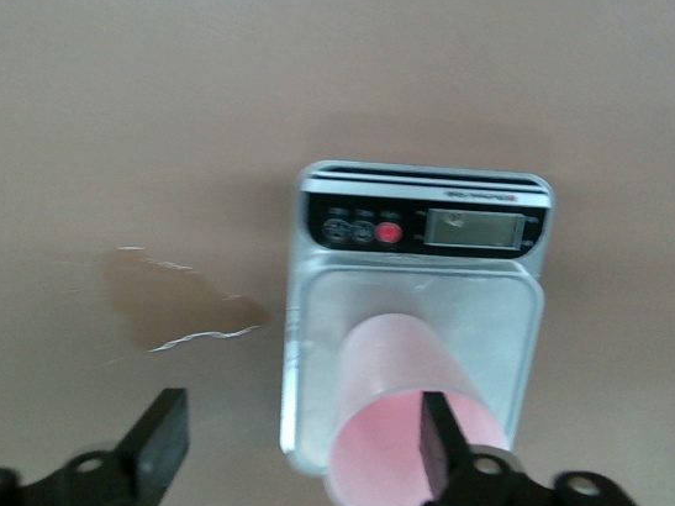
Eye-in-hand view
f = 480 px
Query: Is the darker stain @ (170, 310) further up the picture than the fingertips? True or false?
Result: True.
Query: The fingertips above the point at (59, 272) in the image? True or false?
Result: False.
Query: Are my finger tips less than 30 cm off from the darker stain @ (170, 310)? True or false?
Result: True.
